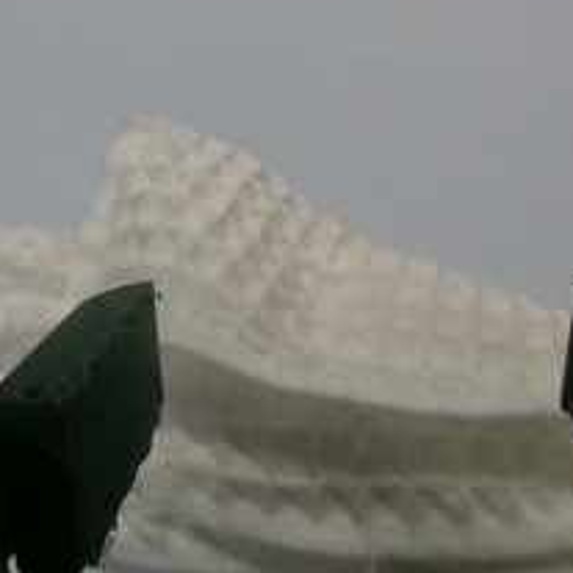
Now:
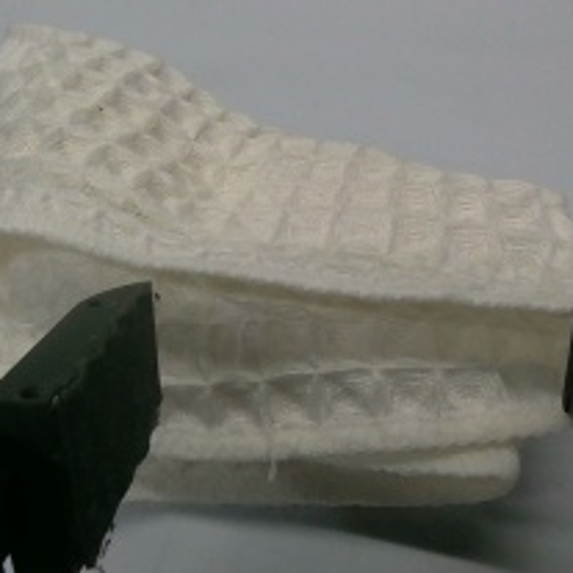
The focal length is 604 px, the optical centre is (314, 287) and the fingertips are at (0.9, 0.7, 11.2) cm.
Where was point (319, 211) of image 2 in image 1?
[412, 332]
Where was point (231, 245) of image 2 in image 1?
[342, 364]
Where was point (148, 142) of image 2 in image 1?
[259, 250]
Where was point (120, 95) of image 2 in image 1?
[235, 202]
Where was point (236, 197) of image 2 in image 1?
[336, 310]
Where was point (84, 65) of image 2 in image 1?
[204, 168]
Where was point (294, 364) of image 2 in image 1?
[391, 473]
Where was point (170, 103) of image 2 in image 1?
[275, 210]
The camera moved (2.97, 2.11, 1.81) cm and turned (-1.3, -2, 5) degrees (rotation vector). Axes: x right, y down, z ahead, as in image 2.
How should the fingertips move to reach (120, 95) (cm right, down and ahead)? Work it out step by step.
Match in image 1: (235, 202)
Lens distortion: small
Corrected for the turn = (235, 202) rotated by (1.3, 2, -5) degrees = (248, 195)
Shift in x = 248 - 120 = 128 px
Pixels from centre = 248 - 314 = -66 px
Depth = (focal length · move right - pixels from centre · move ahead) / shift = (604 · 2.97 - (-66) · 1.81) / 128 = (1793.88 - (-119.46)) / 128 = 1913.34 / 128 = 14.9 cm
Right of the camera = (x - centre x) · depth / focal length = (120 - 314) · 14.9 / 604 = -4.8 cm
Down from the camera = (y - centre y) · depth / focal length = (95 - 287) · 14.9 / 604 = -4.7 cm
From the fingertips = (right, down, depth) - fingertips = (-4.8, -4.7, 14.9) - (0.9, 0.7, 11.2) = (-5.7, -5.4, 3.7) cm
Between the fingers? no
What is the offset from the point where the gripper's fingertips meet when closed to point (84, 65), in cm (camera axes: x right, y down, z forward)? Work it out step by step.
Match in image 1: (204, 168)
Lens distortion: small
Corrected for the turn = (204, 168) rotated by (1.3, 2, -5) degrees = (215, 164)
Shift in x = 215 - 84 = 131 px
Pixels from centre = 215 - 314 = -99 px
Depth = (focal length · move right - pixels from centre · move ahead) / shift = (604 · 2.97 - (-99) · 1.81) / 131 = (1793.88 - (-179.19)) / 131 = 1973.07 / 131 = 15.1 cm
Right of the camera = (x - centre x) · depth / focal length = (84 - 314) · 15.1 / 604 = -5.8 cm
Down from the camera = (y - centre y) · depth / focal length = (65 - 287) · 15.1 / 604 = -5.5 cm
From the fingertips = (right, down, depth) - fingertips = (-5.8, -5.5, 15.1) - (0.9, 0.7, 11.2) = (-6.7, -6.2, 3.9) cm
Between the fingers? no
